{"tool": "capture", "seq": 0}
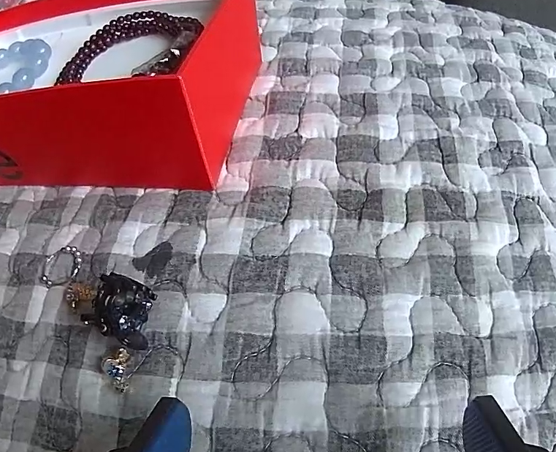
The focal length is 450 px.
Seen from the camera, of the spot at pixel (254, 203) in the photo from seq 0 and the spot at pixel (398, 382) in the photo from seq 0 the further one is the spot at pixel (254, 203) in the photo from seq 0.
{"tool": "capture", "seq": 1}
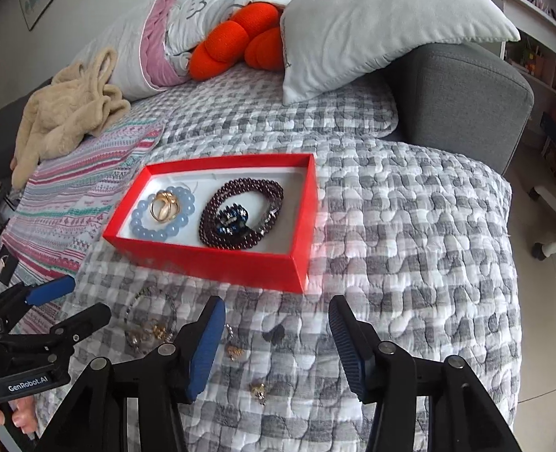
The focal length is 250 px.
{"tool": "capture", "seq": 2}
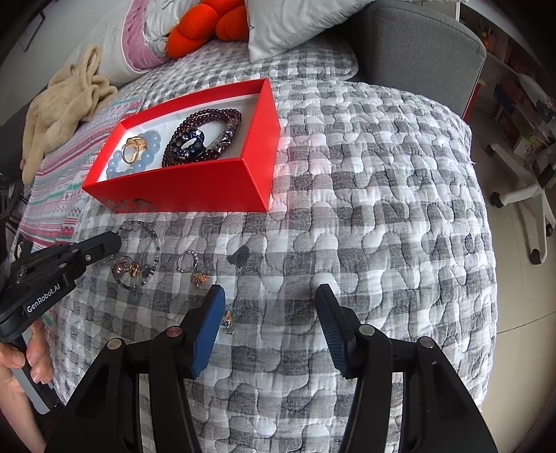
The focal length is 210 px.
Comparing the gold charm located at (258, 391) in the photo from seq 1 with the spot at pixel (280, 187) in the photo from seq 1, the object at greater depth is the spot at pixel (280, 187) in the photo from seq 1.
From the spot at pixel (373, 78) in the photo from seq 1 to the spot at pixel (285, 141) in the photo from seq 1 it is 0.30 metres.
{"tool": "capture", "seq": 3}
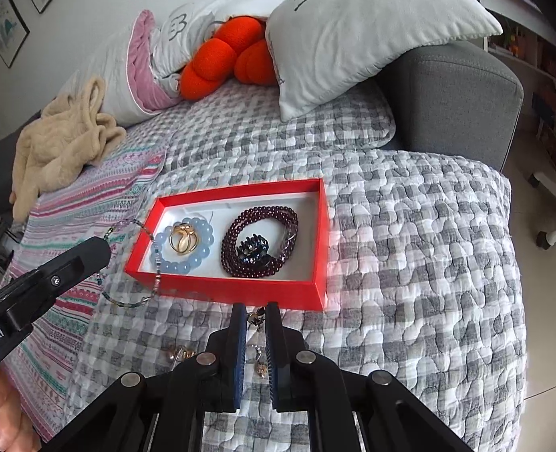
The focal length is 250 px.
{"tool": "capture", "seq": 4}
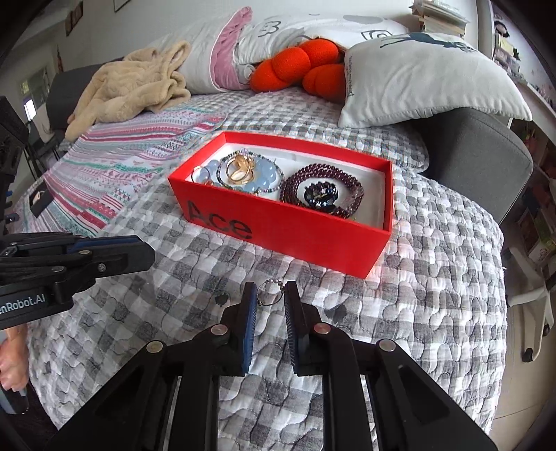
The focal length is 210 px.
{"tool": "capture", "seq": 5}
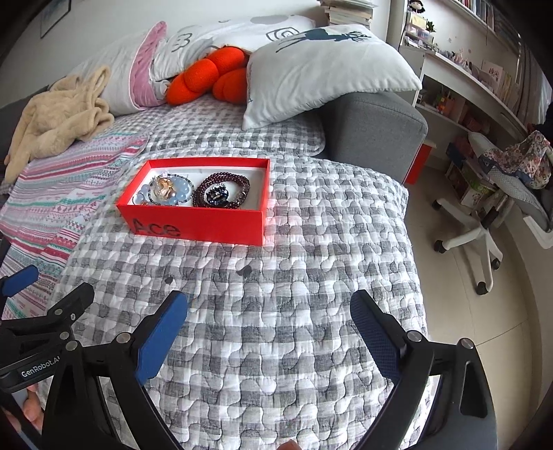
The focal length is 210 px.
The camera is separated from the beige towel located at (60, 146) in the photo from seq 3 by 0.69 metres.
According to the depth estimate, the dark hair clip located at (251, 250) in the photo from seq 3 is 0.18 metres from the camera.
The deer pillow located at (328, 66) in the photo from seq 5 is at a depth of 0.31 metres.
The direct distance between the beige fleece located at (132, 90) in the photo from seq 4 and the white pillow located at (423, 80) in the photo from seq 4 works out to 1.06 metres.
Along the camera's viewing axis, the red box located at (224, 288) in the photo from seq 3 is 0.18 metres out.
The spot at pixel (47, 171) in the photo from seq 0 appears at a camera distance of 0.19 metres.
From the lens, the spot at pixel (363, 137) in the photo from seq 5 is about 0.35 metres away.
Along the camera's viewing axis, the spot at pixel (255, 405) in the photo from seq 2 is 0.10 metres out.
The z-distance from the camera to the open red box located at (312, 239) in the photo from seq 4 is 0.15 metres.
